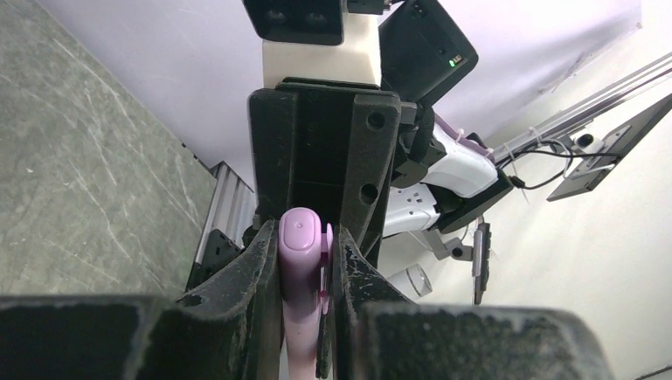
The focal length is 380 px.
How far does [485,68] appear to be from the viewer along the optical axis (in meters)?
0.732

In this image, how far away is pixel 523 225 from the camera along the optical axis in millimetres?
1086

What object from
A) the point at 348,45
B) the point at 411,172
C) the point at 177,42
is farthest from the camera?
the point at 177,42

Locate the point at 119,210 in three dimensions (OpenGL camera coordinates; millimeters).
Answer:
(-257, -24, -438)

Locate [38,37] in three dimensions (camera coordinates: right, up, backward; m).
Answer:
(-0.383, 0.196, -0.470)

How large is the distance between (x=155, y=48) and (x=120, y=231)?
33.8 cm

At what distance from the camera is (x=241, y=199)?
721 mm

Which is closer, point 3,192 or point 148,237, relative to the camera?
point 3,192

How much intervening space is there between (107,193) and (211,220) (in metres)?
0.178

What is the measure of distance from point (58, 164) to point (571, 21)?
86.4cm

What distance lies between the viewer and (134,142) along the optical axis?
1.736ft

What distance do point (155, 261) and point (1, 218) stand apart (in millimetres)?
161

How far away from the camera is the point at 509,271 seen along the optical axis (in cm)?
119.4

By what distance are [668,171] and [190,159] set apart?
1.213 m

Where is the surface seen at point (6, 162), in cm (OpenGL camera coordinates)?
(-31.2, 2.6, -34.6)

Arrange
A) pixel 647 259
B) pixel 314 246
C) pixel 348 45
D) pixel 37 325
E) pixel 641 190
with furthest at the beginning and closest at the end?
pixel 647 259
pixel 641 190
pixel 348 45
pixel 314 246
pixel 37 325

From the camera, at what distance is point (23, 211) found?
33.6 cm

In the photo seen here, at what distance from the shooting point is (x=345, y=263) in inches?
3.99

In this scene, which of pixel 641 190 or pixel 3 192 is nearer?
pixel 3 192

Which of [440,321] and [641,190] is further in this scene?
[641,190]

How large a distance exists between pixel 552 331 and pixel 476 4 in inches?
28.88

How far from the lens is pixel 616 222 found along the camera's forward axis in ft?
3.677

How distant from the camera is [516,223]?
3.527 ft
